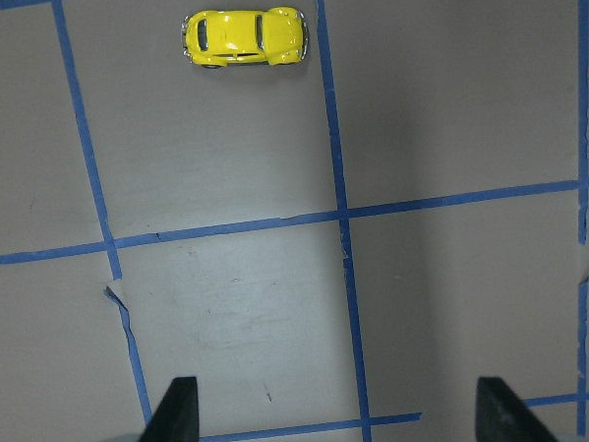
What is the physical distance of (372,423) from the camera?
509mm

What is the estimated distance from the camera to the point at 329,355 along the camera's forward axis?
49.2cm

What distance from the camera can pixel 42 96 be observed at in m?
0.439

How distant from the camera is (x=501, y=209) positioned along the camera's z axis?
45.7 centimetres

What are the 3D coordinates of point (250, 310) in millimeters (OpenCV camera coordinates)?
(-47, 95, 482)

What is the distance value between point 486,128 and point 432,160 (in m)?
0.060

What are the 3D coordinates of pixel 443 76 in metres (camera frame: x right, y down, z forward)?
(0.142, -0.138, 0.431)

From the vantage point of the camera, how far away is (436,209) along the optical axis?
0.458 metres

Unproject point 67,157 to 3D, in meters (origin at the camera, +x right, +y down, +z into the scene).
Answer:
(-0.224, -0.063, 0.451)

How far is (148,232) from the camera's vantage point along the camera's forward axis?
46.6 centimetres

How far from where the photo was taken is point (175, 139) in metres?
0.446

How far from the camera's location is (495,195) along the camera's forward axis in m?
0.454

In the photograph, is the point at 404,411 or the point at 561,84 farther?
the point at 404,411

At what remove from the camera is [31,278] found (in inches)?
18.79

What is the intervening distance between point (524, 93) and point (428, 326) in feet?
0.830

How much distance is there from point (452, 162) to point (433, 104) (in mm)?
60

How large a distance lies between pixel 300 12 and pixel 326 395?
1.298 feet

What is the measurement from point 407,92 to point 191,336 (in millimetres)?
335

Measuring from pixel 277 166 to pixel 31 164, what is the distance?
0.243 m

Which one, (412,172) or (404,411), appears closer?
(412,172)

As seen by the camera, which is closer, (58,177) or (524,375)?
(58,177)
